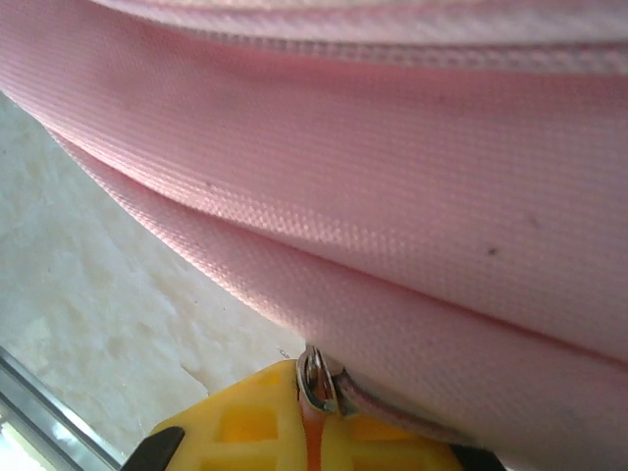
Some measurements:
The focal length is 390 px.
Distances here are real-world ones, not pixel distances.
### How far is the point at (349, 398) to the point at (23, 256)?
25.5 centimeters

### What is the direct line distance between the point at (246, 361) and the point at (138, 352)?
7.1 centimeters

### Camera-to-point at (114, 324) range?
21.5 centimeters

### Which is nearest the camera out of the point at (65, 166) and the point at (349, 398)?
The point at (349, 398)

